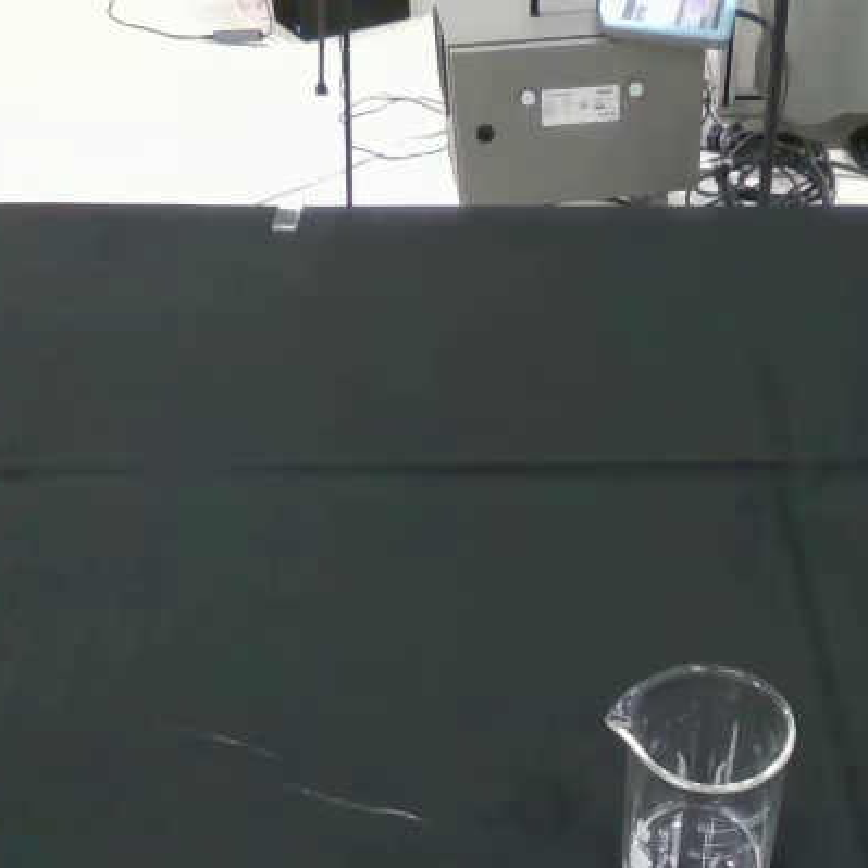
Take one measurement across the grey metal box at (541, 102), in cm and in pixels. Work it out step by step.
Real span: about 41.3 cm
Endpoints: (447, 102), (701, 102)
Apparent span = 701 - 447 = 254 px
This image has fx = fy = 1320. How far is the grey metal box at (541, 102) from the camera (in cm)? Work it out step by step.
Depth = focal length * real span / apparent span = 1320 * 41.3 / 254 = 214.6 cm
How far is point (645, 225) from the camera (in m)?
1.025
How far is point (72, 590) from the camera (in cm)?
70.7
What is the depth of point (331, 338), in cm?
89.7
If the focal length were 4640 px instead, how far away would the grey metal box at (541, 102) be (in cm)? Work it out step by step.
Depth = focal length * real span / apparent span = 4640 * 41.3 / 254 = 754.5 cm
